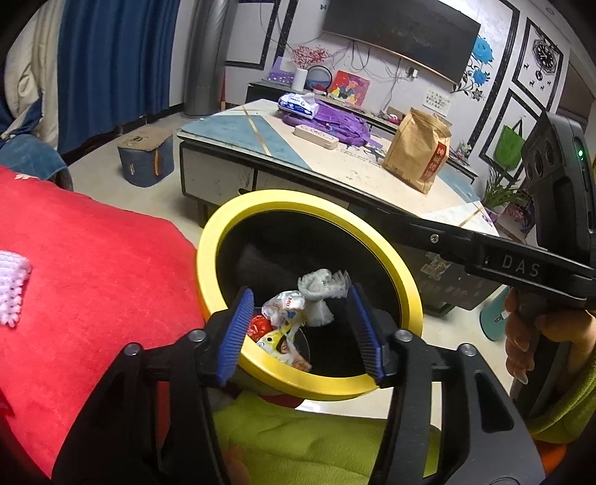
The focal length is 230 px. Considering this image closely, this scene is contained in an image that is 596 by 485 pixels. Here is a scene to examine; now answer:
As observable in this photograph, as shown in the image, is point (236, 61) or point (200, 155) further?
point (236, 61)

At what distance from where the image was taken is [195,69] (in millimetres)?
1517

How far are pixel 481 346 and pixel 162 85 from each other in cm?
295.8

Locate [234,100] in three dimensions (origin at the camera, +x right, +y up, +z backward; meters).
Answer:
(-0.666, 1.433, -2.039)

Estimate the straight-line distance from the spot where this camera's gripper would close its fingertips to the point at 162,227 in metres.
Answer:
0.142

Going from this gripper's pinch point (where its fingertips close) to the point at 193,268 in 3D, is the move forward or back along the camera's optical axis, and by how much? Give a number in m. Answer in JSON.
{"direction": "forward", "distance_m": 0.048}

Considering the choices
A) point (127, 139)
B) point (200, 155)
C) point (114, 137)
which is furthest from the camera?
point (114, 137)

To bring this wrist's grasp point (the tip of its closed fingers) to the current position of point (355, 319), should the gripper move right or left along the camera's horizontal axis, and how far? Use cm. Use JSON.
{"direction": "right", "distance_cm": 2.7}

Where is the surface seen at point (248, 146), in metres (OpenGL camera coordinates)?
(-0.145, 0.266, -0.626)

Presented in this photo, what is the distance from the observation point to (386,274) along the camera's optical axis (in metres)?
0.311

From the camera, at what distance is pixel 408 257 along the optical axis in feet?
2.202

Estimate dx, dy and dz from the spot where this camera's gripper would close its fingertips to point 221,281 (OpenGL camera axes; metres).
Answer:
(-0.075, -0.008, -0.083)

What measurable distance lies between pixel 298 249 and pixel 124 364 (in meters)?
0.318

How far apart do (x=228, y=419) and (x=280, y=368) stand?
17.7 centimetres

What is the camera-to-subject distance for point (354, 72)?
1542 millimetres

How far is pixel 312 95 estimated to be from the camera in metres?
0.805

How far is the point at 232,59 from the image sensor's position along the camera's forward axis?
1702 mm

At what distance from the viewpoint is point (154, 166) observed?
0.989 m

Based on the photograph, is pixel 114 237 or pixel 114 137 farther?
pixel 114 137

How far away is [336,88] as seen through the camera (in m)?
1.644

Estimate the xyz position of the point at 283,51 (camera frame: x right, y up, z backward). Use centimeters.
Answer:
(-13.1, 170.6, -159.0)

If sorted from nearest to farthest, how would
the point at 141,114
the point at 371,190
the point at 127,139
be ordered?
the point at 371,190 → the point at 127,139 → the point at 141,114

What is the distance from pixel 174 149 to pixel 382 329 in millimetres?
1662

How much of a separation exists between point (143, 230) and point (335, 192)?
1.705 feet

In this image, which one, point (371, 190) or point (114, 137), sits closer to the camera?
point (371, 190)

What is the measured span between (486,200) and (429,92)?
1076 mm

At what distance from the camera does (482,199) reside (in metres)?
1.691
